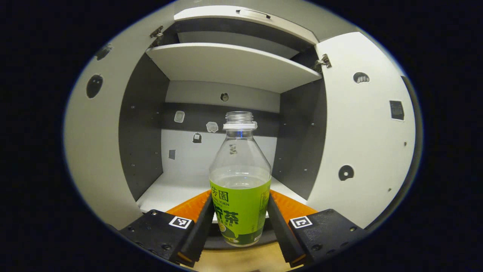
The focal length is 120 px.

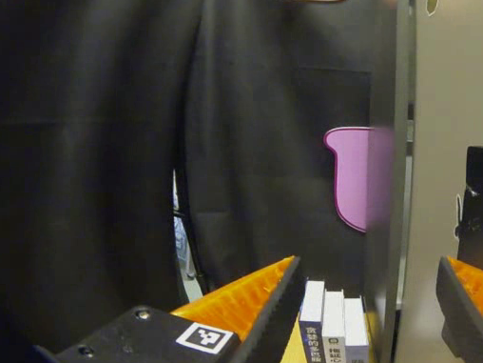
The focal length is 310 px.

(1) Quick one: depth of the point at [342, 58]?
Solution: 22.9 inches
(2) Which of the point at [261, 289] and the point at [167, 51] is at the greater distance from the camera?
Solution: The point at [167, 51]
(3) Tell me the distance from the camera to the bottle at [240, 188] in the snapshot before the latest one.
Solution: 3.4 inches
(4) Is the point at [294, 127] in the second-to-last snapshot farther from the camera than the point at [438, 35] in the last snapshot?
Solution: Yes
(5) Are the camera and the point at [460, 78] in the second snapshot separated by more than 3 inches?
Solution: Yes
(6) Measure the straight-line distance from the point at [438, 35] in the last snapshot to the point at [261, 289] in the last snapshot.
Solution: 10.4 inches
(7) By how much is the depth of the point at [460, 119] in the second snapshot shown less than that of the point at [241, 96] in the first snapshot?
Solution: 11.4 inches
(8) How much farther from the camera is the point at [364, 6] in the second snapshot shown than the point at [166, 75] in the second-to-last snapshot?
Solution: 8.2 inches
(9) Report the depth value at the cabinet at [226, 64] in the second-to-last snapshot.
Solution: 11.1 inches
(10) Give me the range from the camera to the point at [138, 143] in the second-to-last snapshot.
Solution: 9.0 inches
